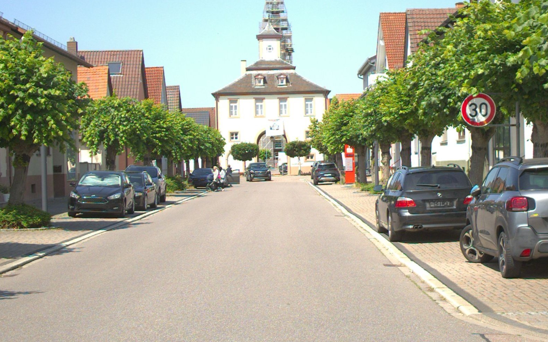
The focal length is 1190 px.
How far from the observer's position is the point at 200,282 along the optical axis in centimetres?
1616

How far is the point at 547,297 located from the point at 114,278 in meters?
6.45

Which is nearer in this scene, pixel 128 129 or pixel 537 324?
pixel 537 324

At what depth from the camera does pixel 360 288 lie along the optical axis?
51.5ft

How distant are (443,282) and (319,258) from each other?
4.46 metres

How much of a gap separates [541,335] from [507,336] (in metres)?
0.39

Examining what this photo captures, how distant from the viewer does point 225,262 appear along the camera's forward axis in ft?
64.0

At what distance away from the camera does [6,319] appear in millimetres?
12697

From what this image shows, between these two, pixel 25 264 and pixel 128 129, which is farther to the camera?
pixel 128 129

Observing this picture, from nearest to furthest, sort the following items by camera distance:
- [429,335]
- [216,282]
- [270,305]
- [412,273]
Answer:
[429,335], [270,305], [216,282], [412,273]

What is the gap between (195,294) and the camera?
47.9 feet

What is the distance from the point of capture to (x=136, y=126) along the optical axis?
4748 cm

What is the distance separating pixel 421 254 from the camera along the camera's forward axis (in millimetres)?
21142

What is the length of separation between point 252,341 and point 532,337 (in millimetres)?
2711

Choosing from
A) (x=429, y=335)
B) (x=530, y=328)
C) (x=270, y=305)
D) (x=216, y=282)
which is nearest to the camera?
(x=429, y=335)

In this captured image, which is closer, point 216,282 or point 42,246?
point 216,282

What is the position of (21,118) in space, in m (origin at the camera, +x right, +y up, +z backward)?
(-6.43, 1.32, -30.45)

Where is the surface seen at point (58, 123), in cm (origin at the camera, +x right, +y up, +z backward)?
(-542, 118, -3004)

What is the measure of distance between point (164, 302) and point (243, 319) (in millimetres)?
2022

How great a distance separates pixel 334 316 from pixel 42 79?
62.5 ft

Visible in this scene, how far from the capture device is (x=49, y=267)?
20366 mm

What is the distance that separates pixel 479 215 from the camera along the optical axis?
18.9 meters

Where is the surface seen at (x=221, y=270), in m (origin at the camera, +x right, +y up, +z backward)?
(-0.79, -1.50, -18.02)
